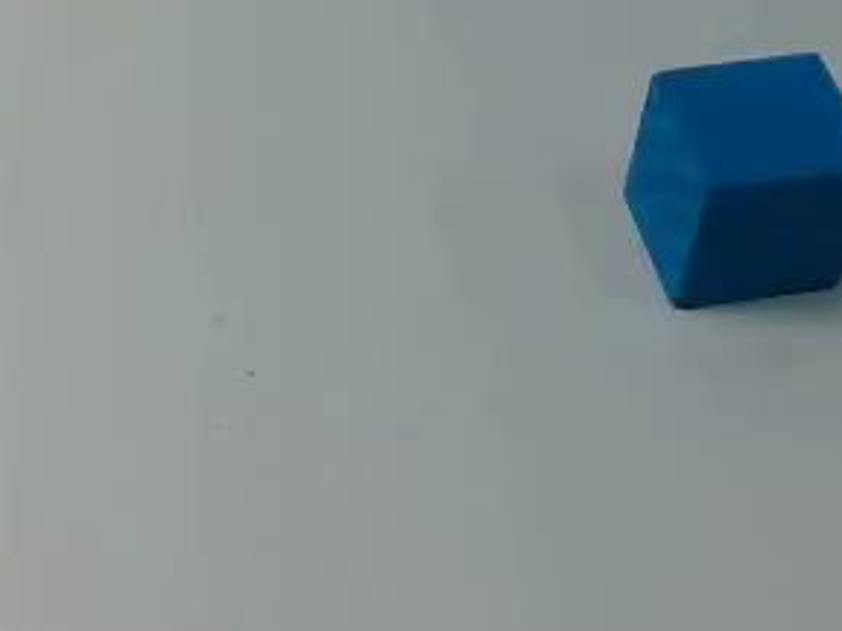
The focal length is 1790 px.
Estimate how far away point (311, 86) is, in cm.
59.2
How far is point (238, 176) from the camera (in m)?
0.564
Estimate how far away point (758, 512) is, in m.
0.480
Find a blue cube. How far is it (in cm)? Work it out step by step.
Pixel: (749, 179)
Endpoints: (737, 63), (769, 297)
Size in the image = √((769 − 737)² + (297 − 63)²) = 236 px
Real size ≈ 6.9 cm
Depth = focal length × real size / size in the image = 1790 × 6.9 / 236 = 52.3 cm
